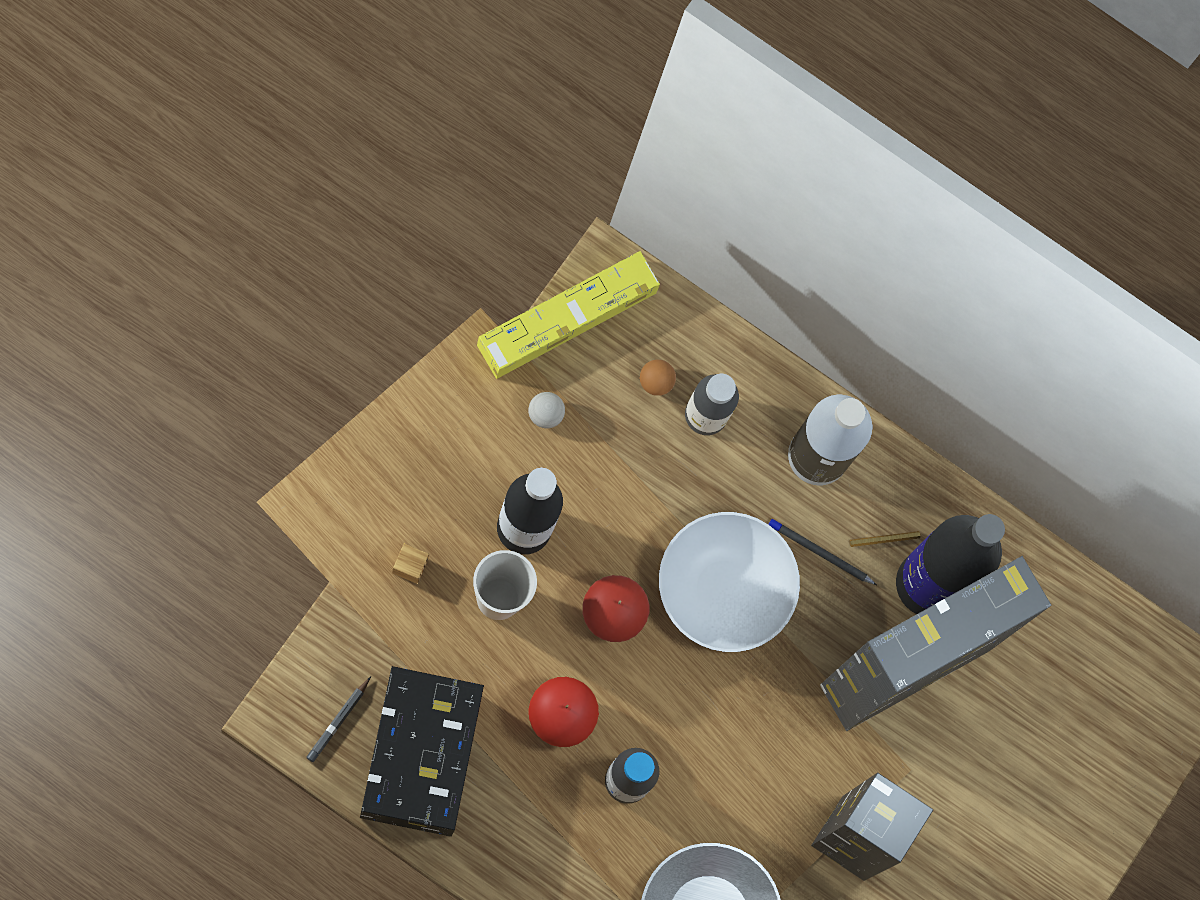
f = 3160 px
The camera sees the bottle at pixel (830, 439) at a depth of 3.32 m.
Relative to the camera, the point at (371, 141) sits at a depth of 4.44 m.
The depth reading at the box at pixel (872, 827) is 3.18 m.
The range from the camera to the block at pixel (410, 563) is 3.38 m.
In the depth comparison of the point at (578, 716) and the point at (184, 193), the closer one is the point at (578, 716).
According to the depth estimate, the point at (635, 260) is 3.47 m from the camera.
